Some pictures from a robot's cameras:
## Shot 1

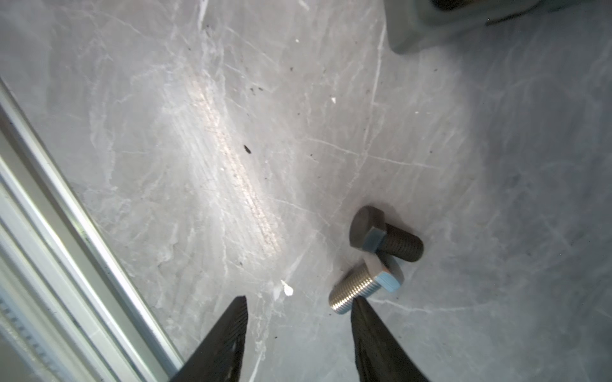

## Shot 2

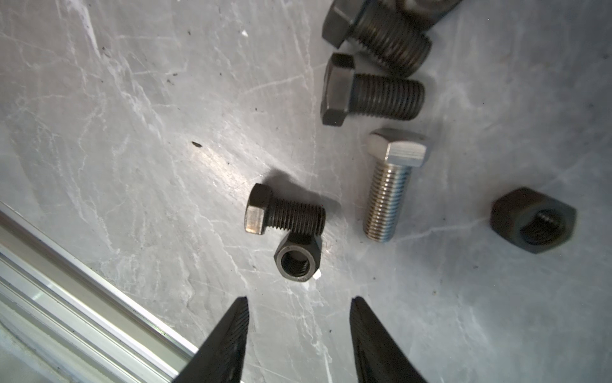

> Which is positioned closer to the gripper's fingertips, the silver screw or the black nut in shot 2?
the silver screw
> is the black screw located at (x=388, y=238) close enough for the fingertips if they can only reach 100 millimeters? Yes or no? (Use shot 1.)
yes
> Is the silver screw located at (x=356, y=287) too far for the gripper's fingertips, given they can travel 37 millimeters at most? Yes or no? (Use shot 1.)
yes
